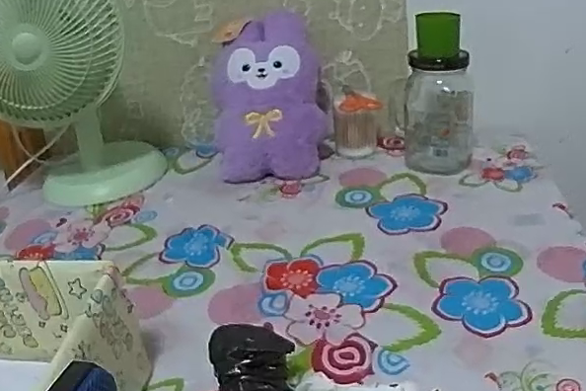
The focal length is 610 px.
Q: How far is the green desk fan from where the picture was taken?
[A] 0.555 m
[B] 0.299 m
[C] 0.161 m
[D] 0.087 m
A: [A] 0.555 m
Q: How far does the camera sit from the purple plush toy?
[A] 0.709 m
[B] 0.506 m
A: [A] 0.709 m
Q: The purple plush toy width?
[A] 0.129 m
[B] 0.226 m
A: [A] 0.129 m
